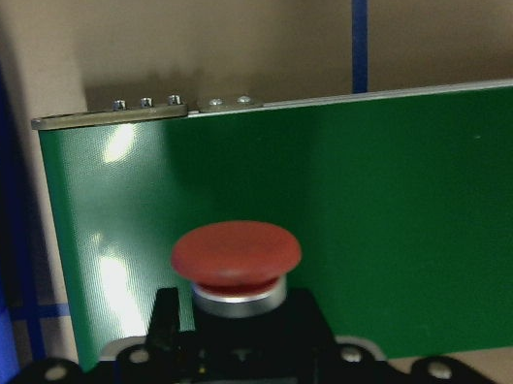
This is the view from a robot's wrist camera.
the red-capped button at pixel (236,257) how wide Approx. 1.7 in.
